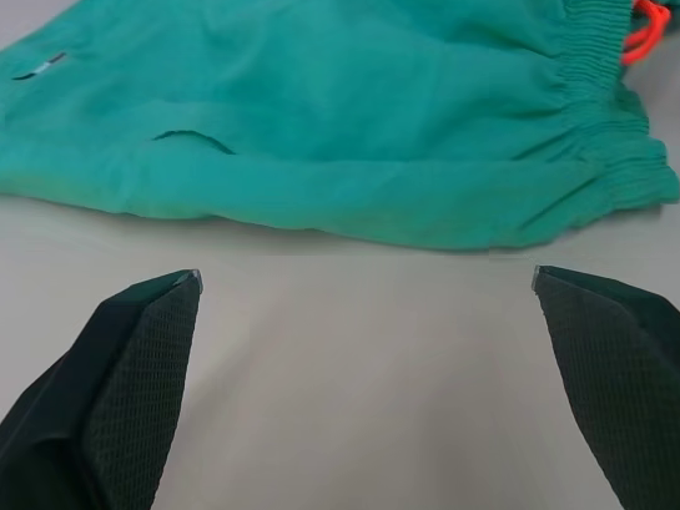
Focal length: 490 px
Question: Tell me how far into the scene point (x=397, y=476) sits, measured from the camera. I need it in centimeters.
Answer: 12.0

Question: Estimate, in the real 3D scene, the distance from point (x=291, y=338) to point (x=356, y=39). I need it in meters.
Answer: 0.119

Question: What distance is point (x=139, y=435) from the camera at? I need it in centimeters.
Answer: 7.0

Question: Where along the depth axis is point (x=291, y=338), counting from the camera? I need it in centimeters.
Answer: 15.7

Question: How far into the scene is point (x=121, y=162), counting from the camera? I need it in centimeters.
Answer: 18.2

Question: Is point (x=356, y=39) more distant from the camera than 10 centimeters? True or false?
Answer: True.

